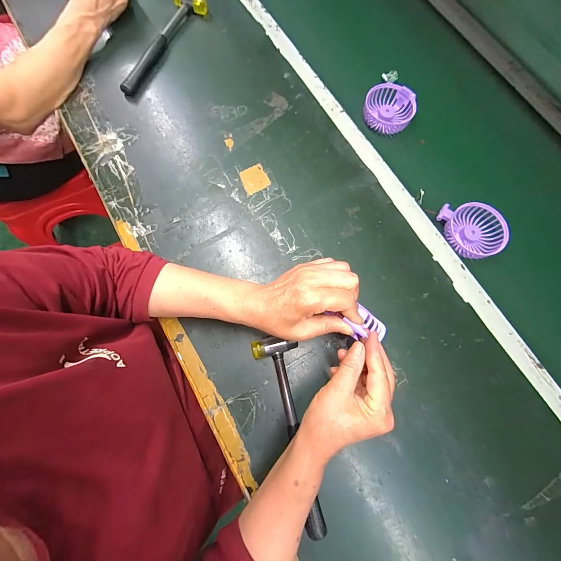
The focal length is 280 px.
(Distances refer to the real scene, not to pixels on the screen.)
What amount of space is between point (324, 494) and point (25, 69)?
0.75 meters

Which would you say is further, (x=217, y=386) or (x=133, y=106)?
(x=133, y=106)

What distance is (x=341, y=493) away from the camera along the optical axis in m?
0.36

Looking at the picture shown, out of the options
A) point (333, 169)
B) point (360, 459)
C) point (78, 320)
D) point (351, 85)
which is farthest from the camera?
point (351, 85)

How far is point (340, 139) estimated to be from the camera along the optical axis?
48.2cm

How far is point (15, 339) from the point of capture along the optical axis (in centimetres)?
20.4

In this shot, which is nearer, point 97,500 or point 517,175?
point 97,500

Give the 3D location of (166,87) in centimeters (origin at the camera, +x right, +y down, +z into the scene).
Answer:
(-20.5, -34.6, 50.9)

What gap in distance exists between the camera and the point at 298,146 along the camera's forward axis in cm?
47.6

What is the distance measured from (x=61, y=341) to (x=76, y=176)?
0.68 metres

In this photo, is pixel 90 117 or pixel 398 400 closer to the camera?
pixel 398 400

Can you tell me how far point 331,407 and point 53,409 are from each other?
0.734ft

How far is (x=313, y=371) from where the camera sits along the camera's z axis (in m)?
0.40

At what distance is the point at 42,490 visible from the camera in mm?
178

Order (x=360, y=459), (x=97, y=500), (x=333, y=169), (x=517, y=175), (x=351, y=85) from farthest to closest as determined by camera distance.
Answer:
(x=351, y=85) → (x=517, y=175) → (x=333, y=169) → (x=360, y=459) → (x=97, y=500)

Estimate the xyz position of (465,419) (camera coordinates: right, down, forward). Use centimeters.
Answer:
(24.9, 18.6, 38.1)

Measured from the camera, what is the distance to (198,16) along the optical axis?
543 millimetres

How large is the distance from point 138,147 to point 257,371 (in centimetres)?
41.5

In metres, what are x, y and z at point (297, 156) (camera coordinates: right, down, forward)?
(0.028, -0.208, 0.473)

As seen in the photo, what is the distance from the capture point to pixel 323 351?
404 millimetres

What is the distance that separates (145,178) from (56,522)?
1.442ft

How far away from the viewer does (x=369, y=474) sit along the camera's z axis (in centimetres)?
36.7

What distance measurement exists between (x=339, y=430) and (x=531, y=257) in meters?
0.50
